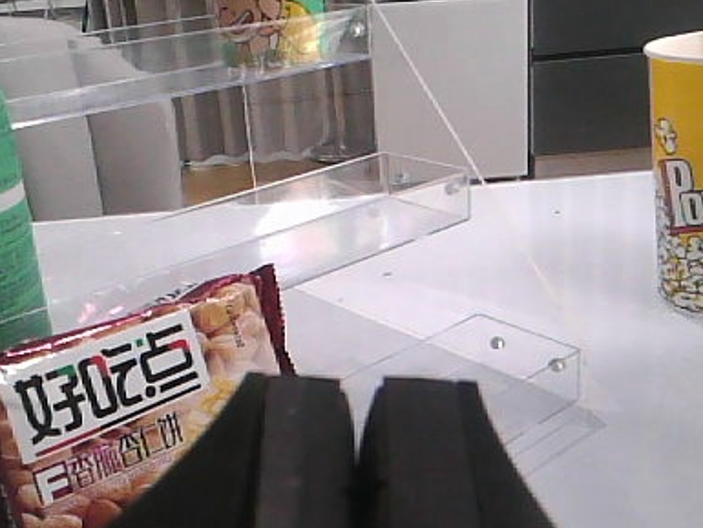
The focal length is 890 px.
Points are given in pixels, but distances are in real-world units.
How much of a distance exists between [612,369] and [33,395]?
0.353m

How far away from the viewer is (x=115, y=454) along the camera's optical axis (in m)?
0.350

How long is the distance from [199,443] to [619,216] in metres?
0.758

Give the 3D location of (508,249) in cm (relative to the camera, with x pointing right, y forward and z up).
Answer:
(13.3, 75.8, 1.2)

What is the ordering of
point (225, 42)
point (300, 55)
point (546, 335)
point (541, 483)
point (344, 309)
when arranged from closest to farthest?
point (541, 483) → point (225, 42) → point (300, 55) → point (546, 335) → point (344, 309)

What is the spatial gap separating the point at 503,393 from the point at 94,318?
25.9 cm

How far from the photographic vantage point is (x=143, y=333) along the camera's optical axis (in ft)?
1.185

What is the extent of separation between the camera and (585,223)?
0.797 metres

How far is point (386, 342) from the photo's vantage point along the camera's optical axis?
0.613 meters

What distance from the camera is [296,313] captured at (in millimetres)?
672

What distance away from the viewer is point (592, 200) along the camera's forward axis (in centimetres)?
85.3

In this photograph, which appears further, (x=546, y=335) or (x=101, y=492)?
(x=546, y=335)

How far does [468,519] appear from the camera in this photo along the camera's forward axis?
0.277ft

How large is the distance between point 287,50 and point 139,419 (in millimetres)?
244

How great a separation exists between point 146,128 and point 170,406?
135.6cm

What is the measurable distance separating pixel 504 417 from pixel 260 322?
185 mm

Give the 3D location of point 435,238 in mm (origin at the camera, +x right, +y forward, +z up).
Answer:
(75, 799, 23)

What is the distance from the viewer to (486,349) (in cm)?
58.9

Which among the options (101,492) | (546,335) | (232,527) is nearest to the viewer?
(232,527)

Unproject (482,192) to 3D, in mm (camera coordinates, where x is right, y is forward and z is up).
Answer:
(134, 908, 73)

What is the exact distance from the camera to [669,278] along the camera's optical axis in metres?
0.618

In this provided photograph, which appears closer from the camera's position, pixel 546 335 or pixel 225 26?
pixel 225 26
